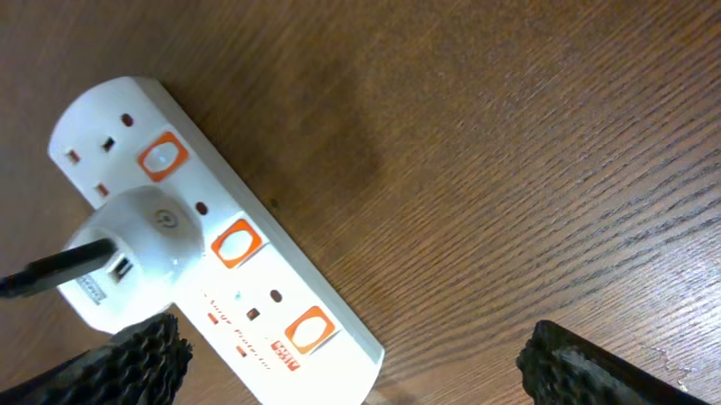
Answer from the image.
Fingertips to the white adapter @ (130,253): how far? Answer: Roughly 11.1 centimetres.
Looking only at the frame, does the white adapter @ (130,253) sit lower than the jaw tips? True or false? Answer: False.
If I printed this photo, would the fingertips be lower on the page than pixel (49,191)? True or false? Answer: True.
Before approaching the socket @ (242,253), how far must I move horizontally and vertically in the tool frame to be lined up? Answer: 5.7 centimetres left; 2.8 centimetres down.
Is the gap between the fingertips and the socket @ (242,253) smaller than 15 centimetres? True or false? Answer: True.
